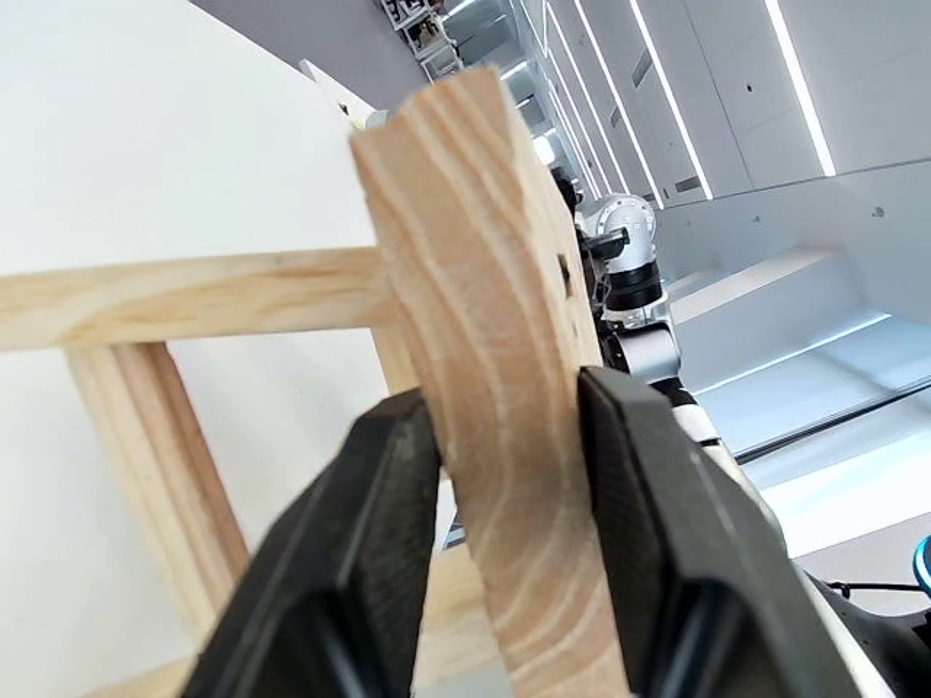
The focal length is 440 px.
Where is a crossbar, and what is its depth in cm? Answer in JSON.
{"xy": [189, 300], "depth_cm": 11.1}
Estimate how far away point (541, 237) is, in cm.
8.3
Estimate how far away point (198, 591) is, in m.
0.13
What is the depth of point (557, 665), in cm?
9.5
